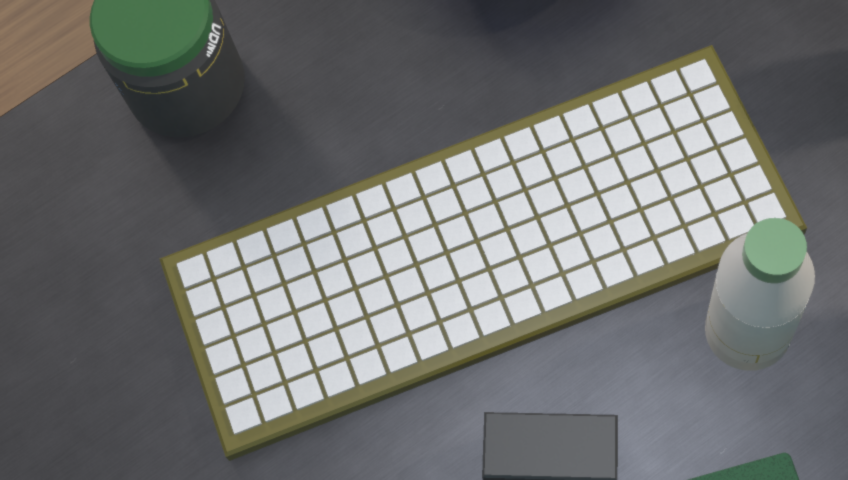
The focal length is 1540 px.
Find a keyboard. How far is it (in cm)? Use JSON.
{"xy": [472, 250], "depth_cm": 89.5}
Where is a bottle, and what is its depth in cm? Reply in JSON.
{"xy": [759, 295], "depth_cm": 77.4}
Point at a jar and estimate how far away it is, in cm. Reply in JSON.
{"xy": [169, 62], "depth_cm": 87.4}
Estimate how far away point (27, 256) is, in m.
0.940
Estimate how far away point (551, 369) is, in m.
0.883
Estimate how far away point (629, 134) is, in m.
0.913
